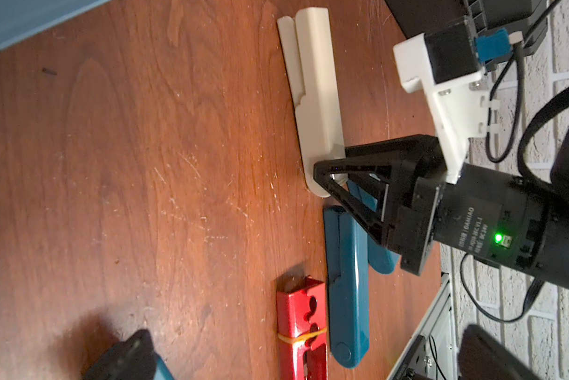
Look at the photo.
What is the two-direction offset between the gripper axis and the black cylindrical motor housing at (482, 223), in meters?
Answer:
0.103 m right, 0.031 m down
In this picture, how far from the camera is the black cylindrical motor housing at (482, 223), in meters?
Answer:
around 0.190 m
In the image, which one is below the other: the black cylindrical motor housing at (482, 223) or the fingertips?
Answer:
the fingertips
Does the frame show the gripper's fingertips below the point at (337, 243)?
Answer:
yes
